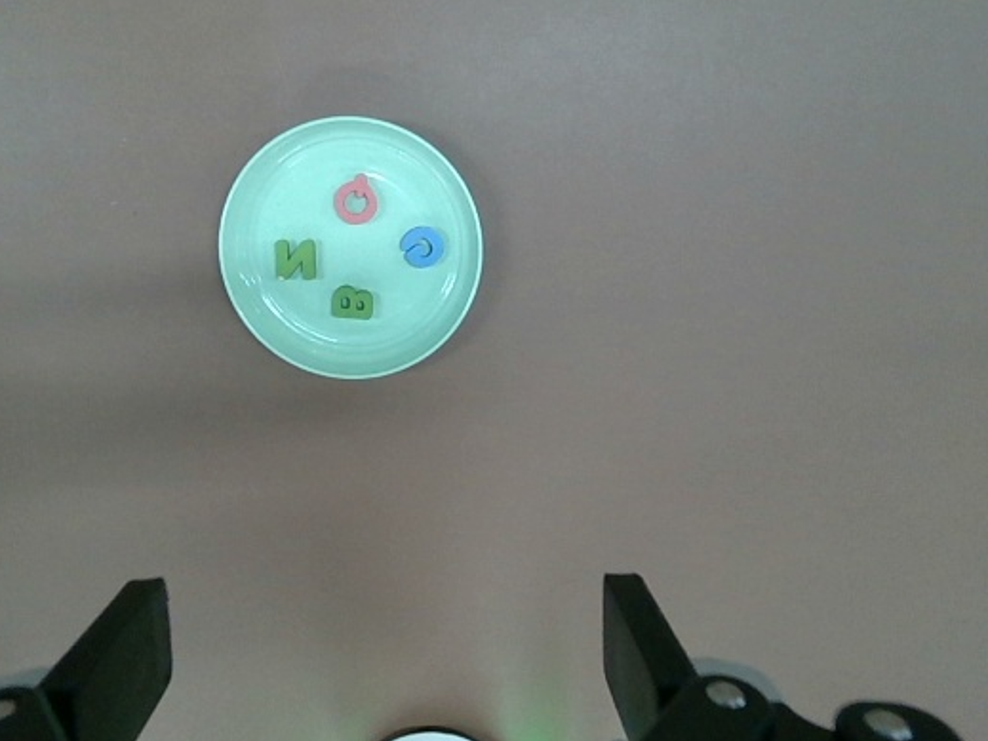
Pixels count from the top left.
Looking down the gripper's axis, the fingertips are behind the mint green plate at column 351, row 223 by 42 centimetres.
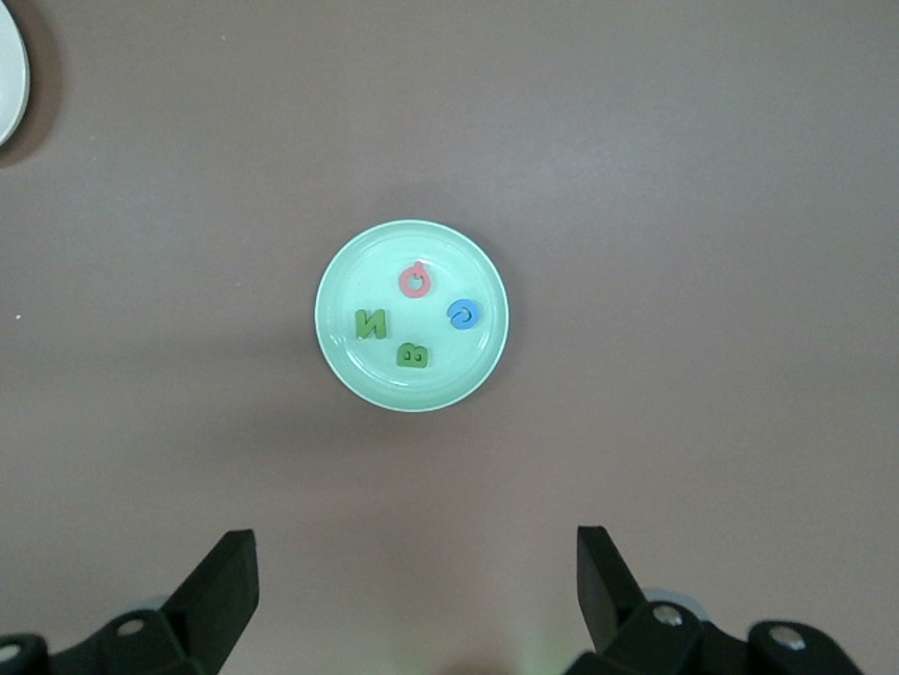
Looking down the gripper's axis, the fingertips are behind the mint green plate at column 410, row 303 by 42 centimetres.
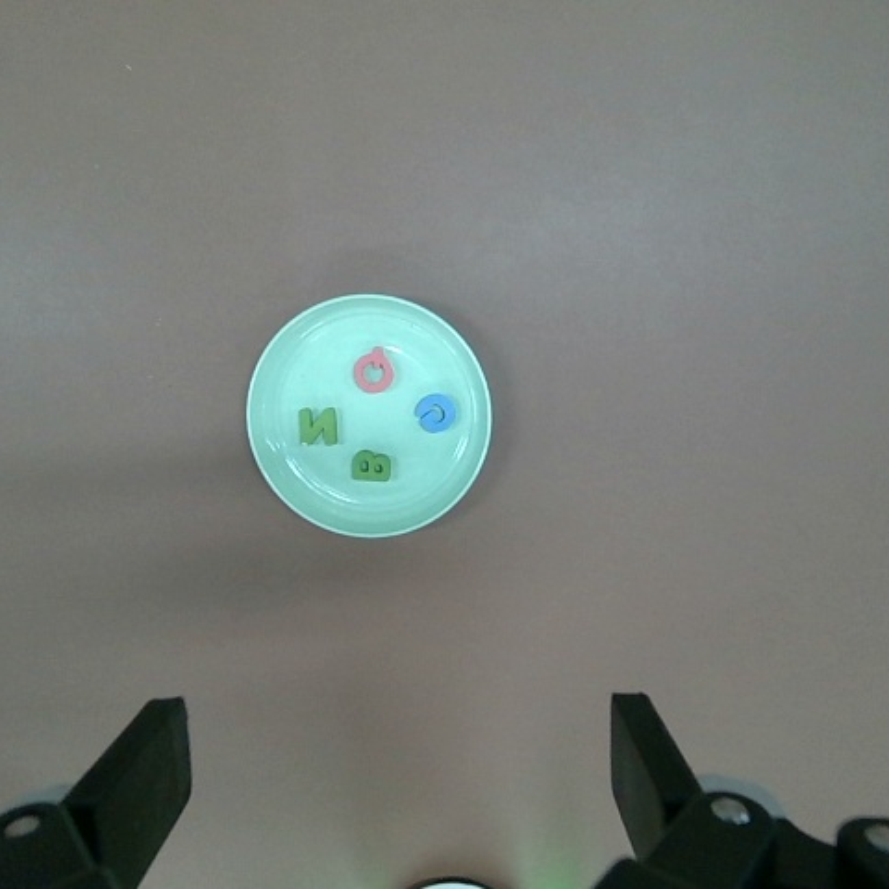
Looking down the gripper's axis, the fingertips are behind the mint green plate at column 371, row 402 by 44 centimetres.
